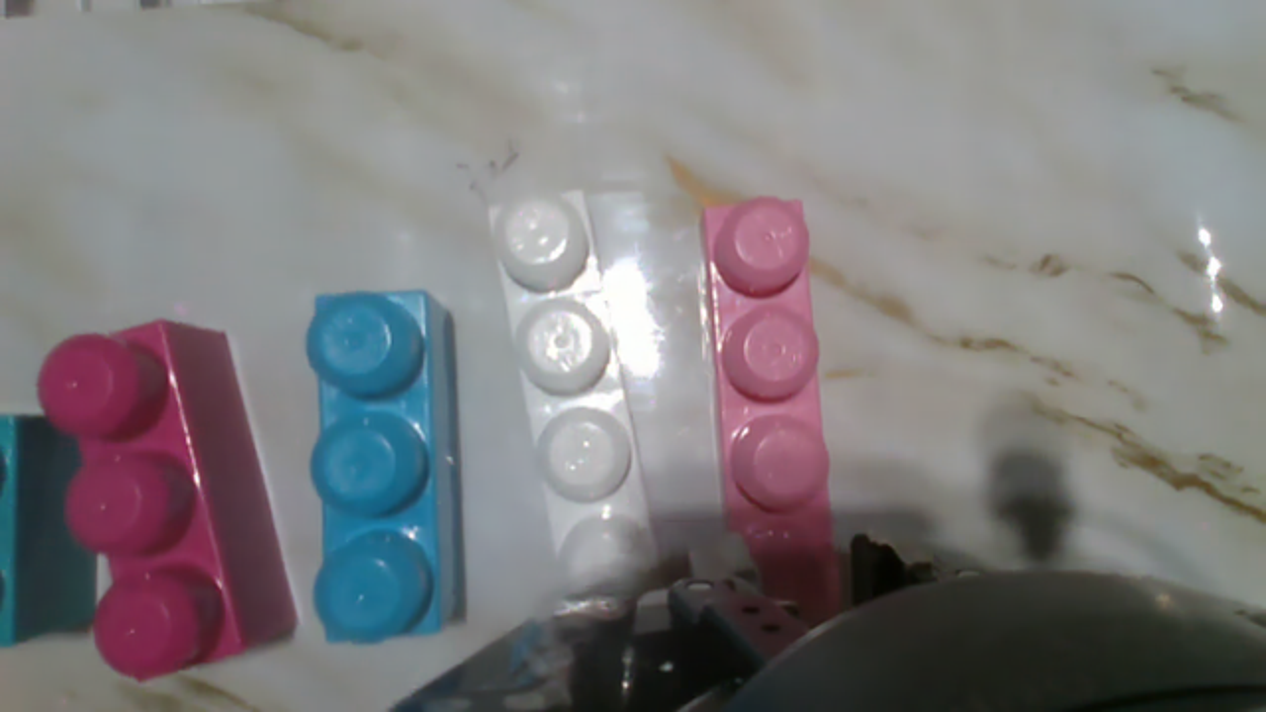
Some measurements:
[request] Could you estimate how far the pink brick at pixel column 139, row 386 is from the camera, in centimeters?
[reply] Close to 23.7 cm.
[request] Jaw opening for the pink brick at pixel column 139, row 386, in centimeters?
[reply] It measures about 5.8 cm.
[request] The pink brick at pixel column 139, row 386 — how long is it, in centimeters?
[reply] About 9.3 cm.
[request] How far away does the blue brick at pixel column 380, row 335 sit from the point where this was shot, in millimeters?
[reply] About 235 mm from the camera.
